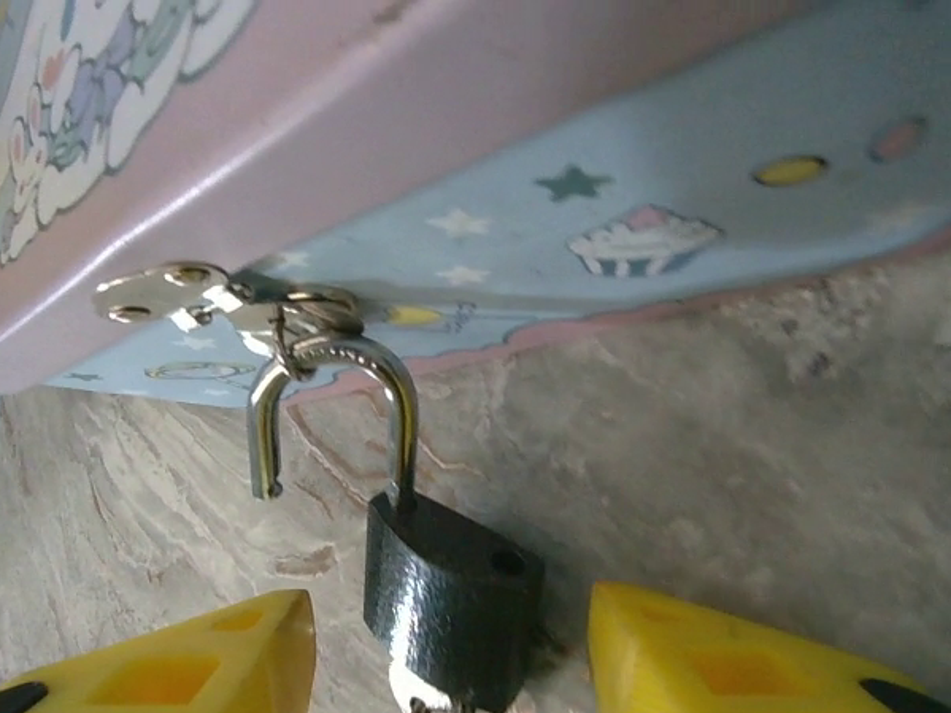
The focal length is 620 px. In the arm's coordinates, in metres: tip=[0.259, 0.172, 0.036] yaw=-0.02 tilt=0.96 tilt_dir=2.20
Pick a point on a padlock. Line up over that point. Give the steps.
Padlock: at (451, 601)
Going straight down, the gripper lands at: (454, 615)
Gap right in the image ~ 0.000 m
Gap up in the image ~ 0.003 m
Image right, in the arm's axes = (cos(yaw), sin(yaw)) = (cos(-0.02), sin(-0.02)) = (1.000, -0.020)
Image up, in the arm's axes = (-sin(yaw), cos(yaw)) = (0.020, 1.000)
Move = gap right * image right + gap up * image up = 0.000 * (1.000, -0.020) + 0.003 * (0.020, 1.000) = (0.000, 0.003) m
New position = tip + move = (0.259, 0.172) + (0.000, 0.003) = (0.259, 0.175) m
Length of the move = sqrt(0.000**2 + 0.003**2) = 0.003 m
Lined up to begin with (within 0.02 m)? 0.003 < 0.02, so yes
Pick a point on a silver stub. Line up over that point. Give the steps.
Silver stub: at (411, 691)
Going straight down, the gripper lands at: (454, 615)
Gap right in the image ~ -0.019 m
Gap up in the image ~ -0.014 m
Image right, in the arm's axes = (cos(yaw), sin(yaw)) = (cos(-0.02), sin(-0.02)) = (1.000, -0.020)
Image up, in the arm's axes = (-sin(yaw), cos(yaw)) = (0.020, 1.000)
Move = gap right * image right + gap up * image up = -0.019 * (1.000, -0.020) + (-0.014) * (0.020, 1.000) = (-0.019, -0.014) m
New position = tip + move = (0.259, 0.172) + (-0.019, -0.014) = (0.240, 0.158) m
Length of the move = sqrt((-0.019)**2 + (-0.014)**2) = 0.024 m
Lined up to begin with (within 0.02 m)? 0.024 >= 0.02, so no
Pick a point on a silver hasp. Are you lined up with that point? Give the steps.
Silver hasp: at (175, 292)
Going straight down, the gripper lands at: (454, 615)
Gap right in the image ~ -0.013 m
Gap up in the image ~ 0.044 m
Image right, in the arm's axes = (cos(yaw), sin(yaw)) = (cos(-0.02), sin(-0.02)) = (1.000, -0.020)
Image up, in the arm's axes = (-sin(yaw), cos(yaw)) = (0.020, 1.000)
Move = gap right * image right + gap up * image up = -0.013 * (1.000, -0.020) + 0.044 * (0.020, 1.000) = (-0.012, 0.044) m
New position = tip + move = (0.259, 0.172) + (-0.012, 0.044) = (0.247, 0.216) m
Length of the move = sqrt((-0.012)**2 + 0.044**2) = 0.046 m
Lined up (within 0.02 m)? 0.046 >= 0.02, so no
